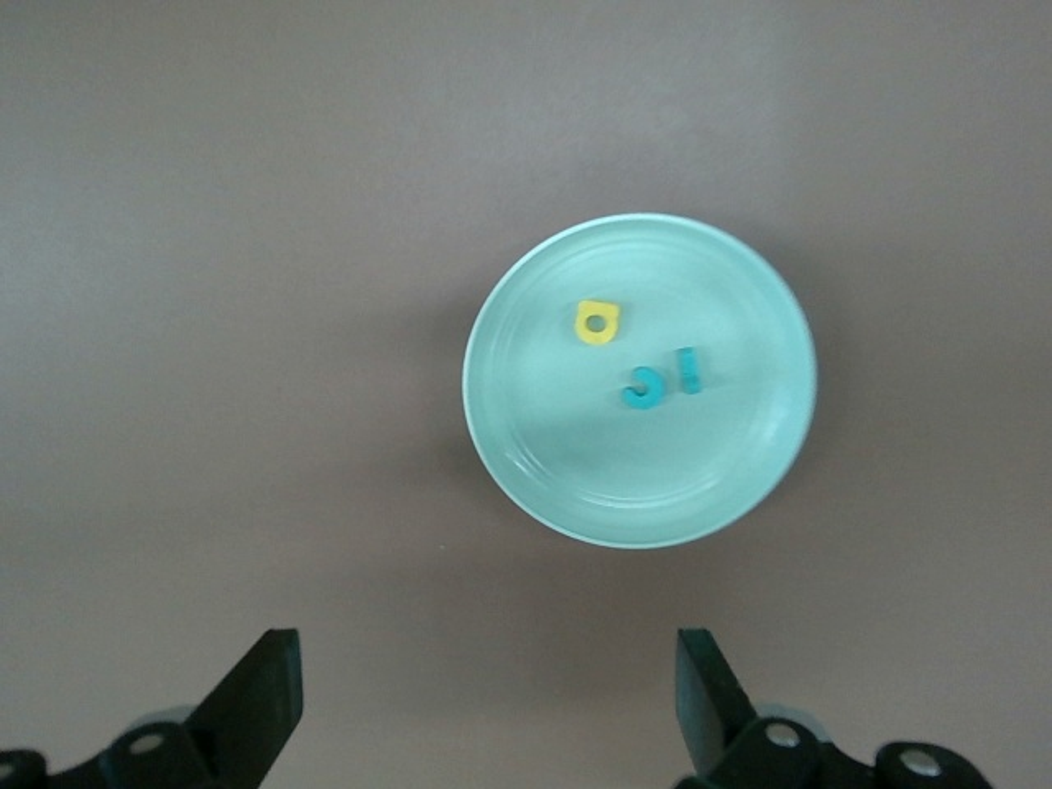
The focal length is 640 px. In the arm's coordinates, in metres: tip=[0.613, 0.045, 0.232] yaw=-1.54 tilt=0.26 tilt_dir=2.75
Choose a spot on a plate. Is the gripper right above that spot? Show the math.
Plate: pixel (641, 378)
Going straight down, the gripper lands at: (555, 381)
Offset right in the picture ≈ 0.051 m
Offset up in the picture ≈ 0.003 m
Picture right, in the arm's axes = (cos(yaw), sin(yaw)) = (cos(-1.54), sin(-1.54)) = (0.031, -1.000)
Picture up, in the arm's axes = (-sin(yaw), cos(yaw)) = (1.000, 0.031)
Move = offset right * picture right + offset up * picture up = 0.051 * (0.031, -1.000) + 0.003 * (1.000, 0.031) = (0.005, -0.051) m
New position = tip + move = (0.613, 0.045) + (0.005, -0.051) = (0.618, -0.006) m
Length of the move = sqrt(0.005^2 + (-0.051)^2) = 0.051 m
Lined up (within 0.02 m)? 0.051 >= 0.02, so no
